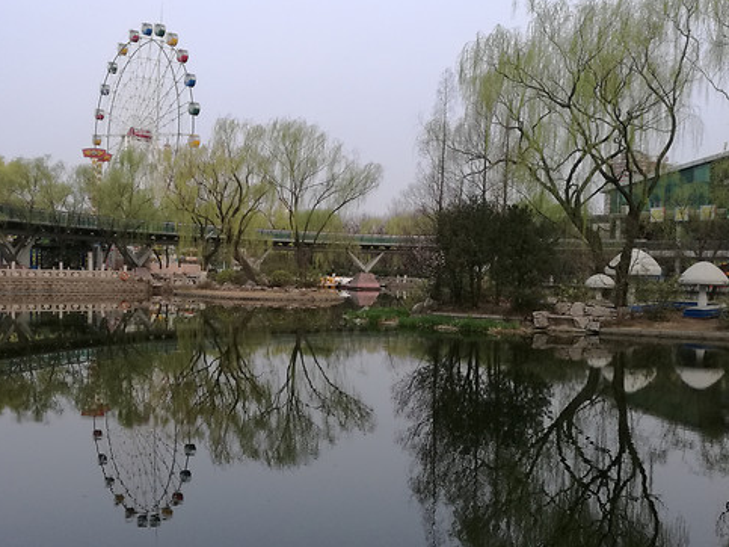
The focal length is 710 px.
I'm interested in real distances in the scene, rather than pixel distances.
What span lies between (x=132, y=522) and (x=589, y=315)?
66.3ft

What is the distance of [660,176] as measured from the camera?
26519mm

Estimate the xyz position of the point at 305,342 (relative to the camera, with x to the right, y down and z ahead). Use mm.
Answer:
(-1753, 2046, 20882)

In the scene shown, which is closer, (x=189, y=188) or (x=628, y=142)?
(x=628, y=142)

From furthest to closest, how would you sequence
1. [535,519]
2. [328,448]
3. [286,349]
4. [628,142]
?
[628,142] > [286,349] > [328,448] > [535,519]

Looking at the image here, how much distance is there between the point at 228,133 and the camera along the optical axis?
44217 millimetres

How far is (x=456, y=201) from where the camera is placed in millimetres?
29935

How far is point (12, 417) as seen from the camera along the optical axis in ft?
32.4

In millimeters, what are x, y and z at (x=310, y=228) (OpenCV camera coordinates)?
(-4116, -3341, 53428)

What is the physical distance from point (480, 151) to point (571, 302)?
7.75 metres

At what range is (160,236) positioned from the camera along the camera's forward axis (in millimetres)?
57962

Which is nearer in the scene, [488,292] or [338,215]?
[488,292]

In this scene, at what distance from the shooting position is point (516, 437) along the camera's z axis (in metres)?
8.92

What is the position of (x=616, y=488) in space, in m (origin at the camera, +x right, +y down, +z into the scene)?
(2.53, 2.17, 7.09)

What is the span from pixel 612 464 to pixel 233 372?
329 inches

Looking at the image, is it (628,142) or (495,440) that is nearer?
(495,440)

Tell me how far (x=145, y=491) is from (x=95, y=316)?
995 inches

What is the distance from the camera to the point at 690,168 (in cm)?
4994

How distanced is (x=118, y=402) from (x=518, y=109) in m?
19.4

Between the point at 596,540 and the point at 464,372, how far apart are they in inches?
350

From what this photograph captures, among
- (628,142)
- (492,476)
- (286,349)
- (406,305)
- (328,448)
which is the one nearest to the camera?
(492,476)

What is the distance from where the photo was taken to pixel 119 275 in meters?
51.2

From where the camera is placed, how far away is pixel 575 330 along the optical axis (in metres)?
23.2
